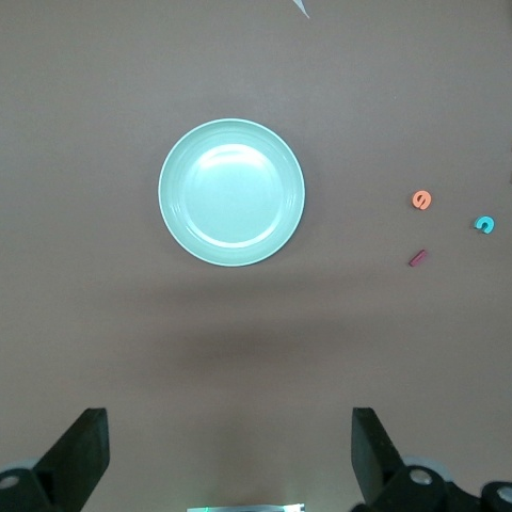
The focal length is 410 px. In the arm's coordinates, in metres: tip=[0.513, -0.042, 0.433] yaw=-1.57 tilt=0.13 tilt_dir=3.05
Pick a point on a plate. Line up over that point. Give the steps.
Plate: at (230, 180)
Spot straight below the gripper: (253, 239)
Offset right in the image ≈ -0.030 m
Offset up in the image ≈ 0.082 m
Image right, in the arm's axes = (cos(yaw), sin(yaw)) = (cos(-1.57), sin(-1.57)) = (0.001, -1.000)
Image up, in the arm's axes = (-sin(yaw), cos(yaw)) = (1.000, 0.001)
Move = offset right × image right + offset up × image up = -0.030 × (0.001, -1.000) + 0.082 × (1.000, 0.001) = (0.082, 0.030) m
Target = tip + move = (0.513, -0.042) + (0.082, 0.030) = (0.595, -0.012) m
Distance to move = √(0.082² + 0.030²) = 0.087 m
Lined up before the move (within 0.02 m)? 0.087 ≥ 0.02, so no
